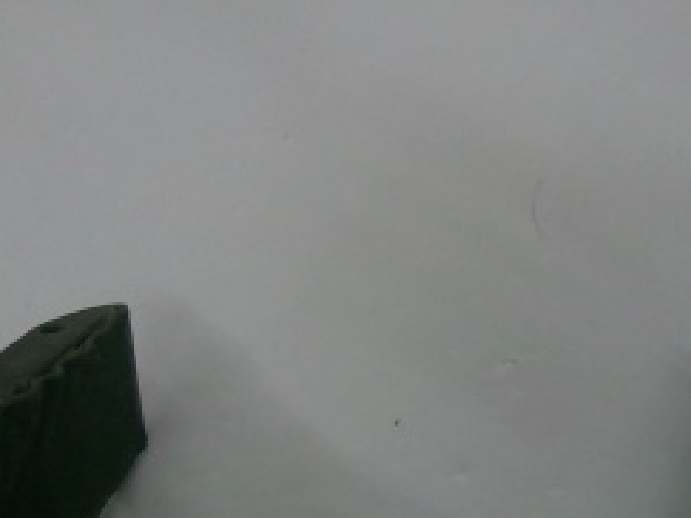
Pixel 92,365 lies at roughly 7.6cm from the camera.
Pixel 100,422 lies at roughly 7.8cm from the camera.
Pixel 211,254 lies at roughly 11.4cm from the camera.
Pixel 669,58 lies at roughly 13.0cm from the camera.
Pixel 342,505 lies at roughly 9.7cm from the camera.
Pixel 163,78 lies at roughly 13.5cm from the camera.
